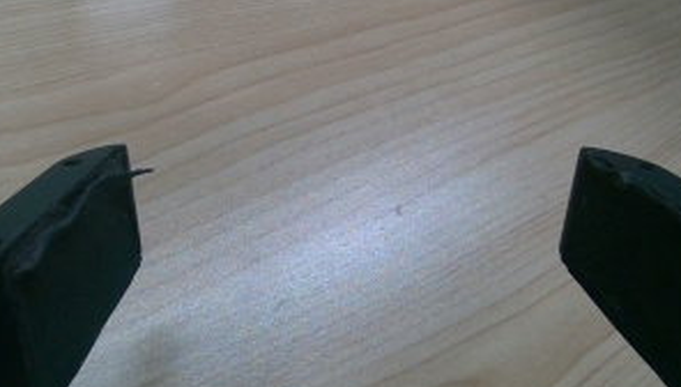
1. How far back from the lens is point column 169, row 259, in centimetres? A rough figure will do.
14 cm
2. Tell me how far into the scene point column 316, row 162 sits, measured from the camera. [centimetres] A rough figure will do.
17 cm
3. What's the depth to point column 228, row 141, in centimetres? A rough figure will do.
16 cm
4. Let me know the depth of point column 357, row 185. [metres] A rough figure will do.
0.17 m
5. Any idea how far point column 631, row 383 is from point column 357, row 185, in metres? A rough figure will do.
0.10 m
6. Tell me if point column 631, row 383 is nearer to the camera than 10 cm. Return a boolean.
False
